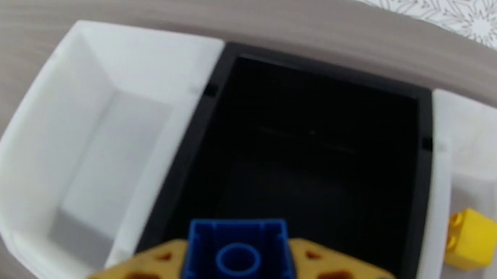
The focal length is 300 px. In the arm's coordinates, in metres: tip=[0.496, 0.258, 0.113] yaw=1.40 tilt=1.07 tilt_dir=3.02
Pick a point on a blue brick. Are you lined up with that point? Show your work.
Blue brick: at (238, 262)
Going straight down, the gripper lands at: (248, 254)
Offset right in the picture ≈ -0.004 m
Offset up in the picture ≈ -0.003 m
Picture right, in the arm's axes = (cos(yaw), sin(yaw)) = (cos(1.40), sin(1.40)) = (0.170, 0.985)
Picture up, in the arm's axes = (-sin(yaw), cos(yaw)) = (-0.985, 0.170)
Move = offset right * picture right + offset up * picture up = -0.004 * (0.170, 0.985) + (-0.003) * (-0.985, 0.170) = (0.002, -0.004) m
Goal = tip + move = (0.496, 0.258) + (0.002, -0.004) = (0.498, 0.254) m
Distance to move = sqrt(0.002^2 + (-0.004)^2) = 0.004 m
Lined up (within 0.02 m)? 0.004 < 0.02, so yes
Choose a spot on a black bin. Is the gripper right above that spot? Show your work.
Black bin: at (322, 73)
Going straight down, the gripper lands at: (248, 254)
Offset right in the picture ≈ 0.038 m
Offset up in the picture ≈ 0.089 m
Picture right, in the arm's axes = (cos(yaw), sin(yaw)) = (cos(1.40), sin(1.40)) = (0.170, 0.985)
Picture up, in the arm's axes = (-sin(yaw), cos(yaw)) = (-0.985, 0.170)
Move = offset right * picture right + offset up * picture up = 0.038 * (0.170, 0.985) + 0.089 * (-0.985, 0.170) = (-0.081, 0.053) m
Goal = tip + move = (0.496, 0.258) + (-0.081, 0.053) = (0.415, 0.311) m
Distance to move = sqrt((-0.081)^2 + 0.053^2) = 0.097 m
Lined up (within 0.02 m)? 0.097 >= 0.02, so no
